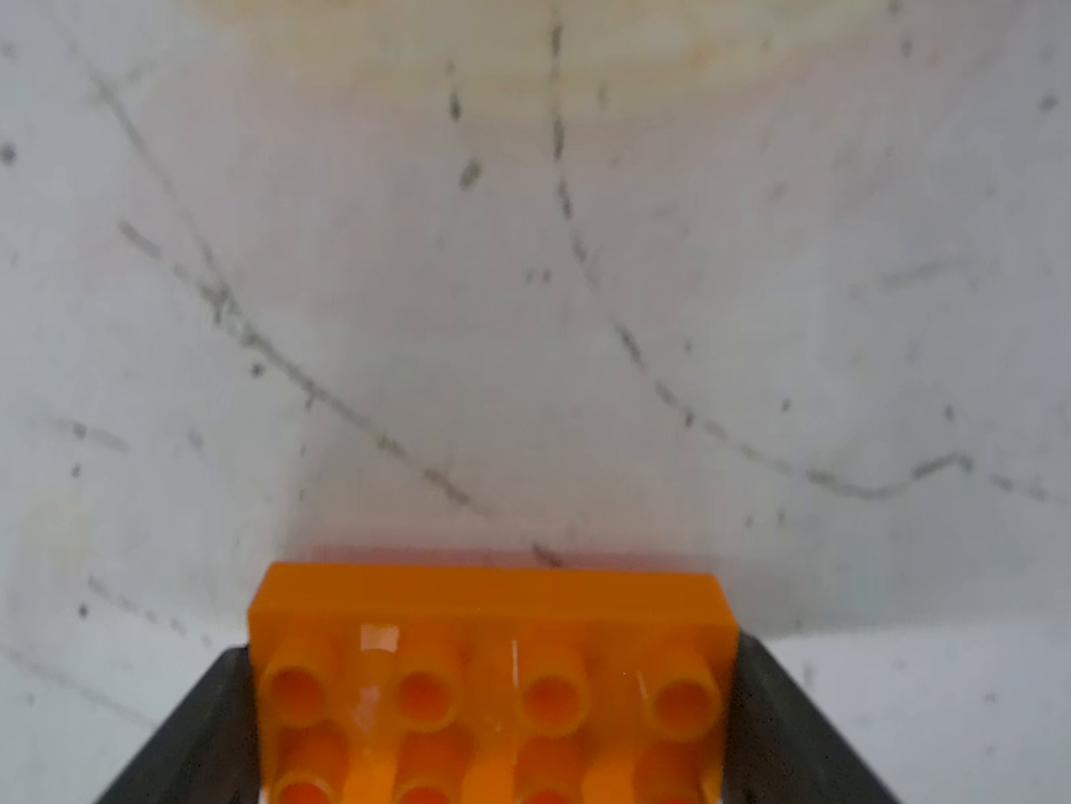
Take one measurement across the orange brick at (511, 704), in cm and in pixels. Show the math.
Real size ≈ 5.9 cm
Edges: (258, 697), (724, 711)
Size in the image = √((724 − 258)² + (711 − 697)²) = 466 px
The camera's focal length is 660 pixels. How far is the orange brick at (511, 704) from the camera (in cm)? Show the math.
Depth = focal length × real size / size in the image = 660 × 5.9 / 466 = 8.4 cm
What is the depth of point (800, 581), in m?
0.10
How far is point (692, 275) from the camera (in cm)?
8.9
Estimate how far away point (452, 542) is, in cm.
10.0
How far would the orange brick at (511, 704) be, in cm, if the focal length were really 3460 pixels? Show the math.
Depth = focal length × real size / size in the image = 3460 × 5.9 / 466 = 43.8 cm
